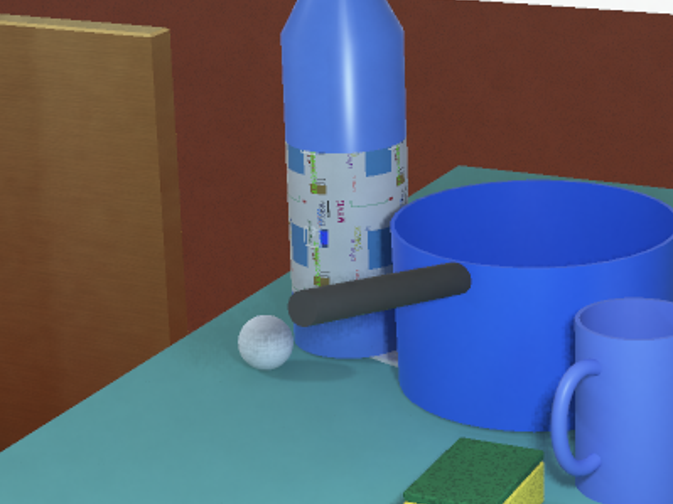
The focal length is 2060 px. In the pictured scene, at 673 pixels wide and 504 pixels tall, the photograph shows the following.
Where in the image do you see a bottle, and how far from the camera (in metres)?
[343, 137], 1.450 metres

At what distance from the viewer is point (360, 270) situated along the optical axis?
148.2cm

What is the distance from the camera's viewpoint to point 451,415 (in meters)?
1.388

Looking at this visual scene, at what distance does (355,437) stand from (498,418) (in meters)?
0.096

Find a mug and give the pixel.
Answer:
(631, 403)

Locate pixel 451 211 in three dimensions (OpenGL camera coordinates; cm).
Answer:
(8.4, 2.9, -150.2)

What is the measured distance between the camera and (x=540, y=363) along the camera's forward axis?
1.349 metres

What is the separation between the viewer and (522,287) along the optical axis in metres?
1.332

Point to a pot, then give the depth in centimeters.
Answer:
[505,316], 134.2 centimeters

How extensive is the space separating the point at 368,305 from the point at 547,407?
0.576 ft

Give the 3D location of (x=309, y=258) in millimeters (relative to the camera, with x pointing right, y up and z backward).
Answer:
(-19, -5, -1490)

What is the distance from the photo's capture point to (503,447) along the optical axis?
1.265 metres

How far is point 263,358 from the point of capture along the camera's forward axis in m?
1.474

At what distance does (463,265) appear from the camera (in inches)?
52.86

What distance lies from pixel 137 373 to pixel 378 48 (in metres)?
0.294

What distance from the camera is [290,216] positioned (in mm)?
1501
